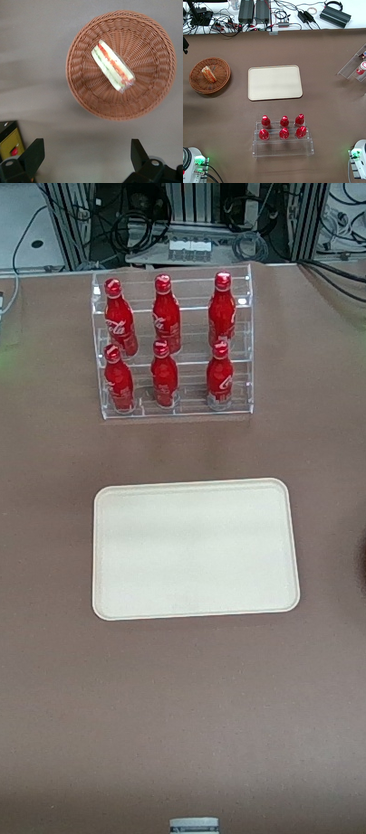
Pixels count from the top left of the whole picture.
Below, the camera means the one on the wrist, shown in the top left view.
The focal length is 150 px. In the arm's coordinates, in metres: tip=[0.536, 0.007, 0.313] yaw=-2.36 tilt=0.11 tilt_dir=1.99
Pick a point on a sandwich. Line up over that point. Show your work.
Sandwich: pixel (112, 65)
Going straight down, the gripper lands at: (99, 84)
Error right in the picture: about 0.036 m
Error up in the picture: about 0.063 m
Picture right, in the arm's axes = (cos(yaw), sin(yaw)) = (cos(-2.36), sin(-2.36)) = (-0.710, -0.704)
Picture up, in the arm's axes = (-sin(yaw), cos(yaw)) = (0.704, -0.710)
Move = error right * picture right + error up * picture up = 0.036 * (-0.710, -0.704) + 0.063 * (0.704, -0.710) = (0.019, -0.070) m
New position = tip + move = (0.536, 0.007) + (0.019, -0.070) = (0.555, -0.063) m
Distance to move = sqrt(0.019^2 + (-0.070)^2) = 0.073 m
Lined up already (within 0.02 m)? 0.073 >= 0.02, so no
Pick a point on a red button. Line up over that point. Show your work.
Red button: pixel (14, 152)
Going straight down, the gripper lands at: (99, 84)
Error right in the picture: about -0.277 m
Error up in the picture: about -0.218 m
Picture right, in the arm's axes = (cos(yaw), sin(yaw)) = (cos(-2.36), sin(-2.36)) = (-0.710, -0.704)
Picture up, in the arm's axes = (-sin(yaw), cos(yaw)) = (0.704, -0.710)
Move = error right * picture right + error up * picture up = -0.277 * (-0.710, -0.704) + (-0.218) * (0.704, -0.710) = (0.043, 0.350) m
New position = tip + move = (0.536, 0.007) + (0.043, 0.350) = (0.579, 0.357) m
Distance to move = sqrt(0.043^2 + 0.350^2) = 0.353 m
Lined up already (within 0.02 m)? 0.353 >= 0.02, so no
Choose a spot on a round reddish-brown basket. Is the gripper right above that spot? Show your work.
Round reddish-brown basket: pixel (148, 50)
Going straight down, the gripper lands at: (99, 84)
Error right in the picture: about 0.140 m
Error up in the picture: about 0.099 m
Picture right, in the arm's axes = (cos(yaw), sin(yaw)) = (cos(-2.36), sin(-2.36)) = (-0.710, -0.704)
Picture up, in the arm's axes = (-sin(yaw), cos(yaw)) = (0.704, -0.710)
Move = error right * picture right + error up * picture up = 0.140 * (-0.710, -0.704) + 0.099 * (0.704, -0.710) = (-0.030, -0.169) m
New position = tip + move = (0.536, 0.007) + (-0.030, -0.169) = (0.506, -0.162) m
Distance to move = sqrt((-0.030)^2 + (-0.169)^2) = 0.172 m
Lined up (within 0.02 m)? 0.172 >= 0.02, so no
